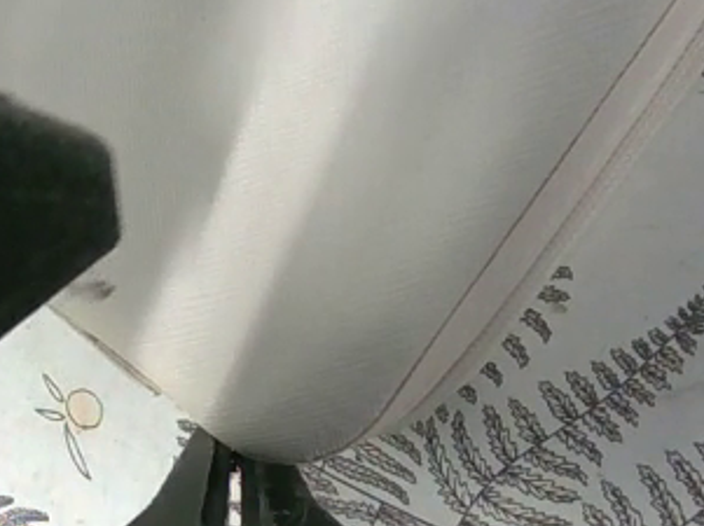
Is pixel [616, 213] out past 200 millimetres from the camera? No
Pixel [613, 125] from pixel [599, 344], distance? Write numbers in words. Fifty millimetres
Pixel [613, 125] vs pixel [663, 398]: is the first one farther from the camera? No
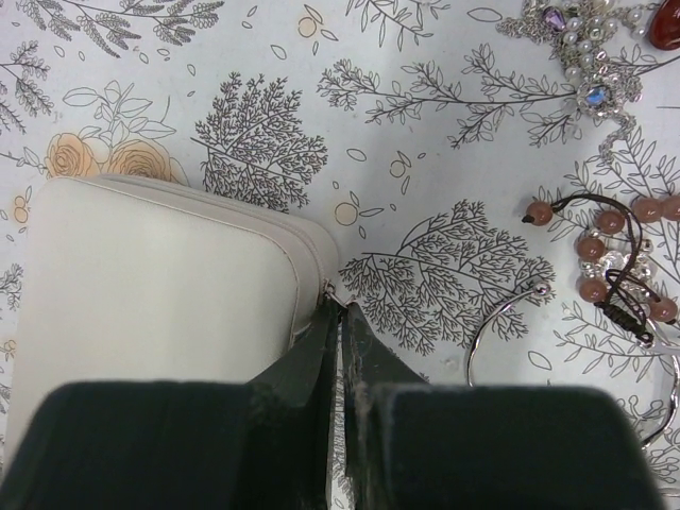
Is pixel [81, 60] out past 400 millimetres from the camera? No
Pixel [592, 277] from pixel [10, 270], distance? Write numbers in words. Two hundred sixty-nine millimetres
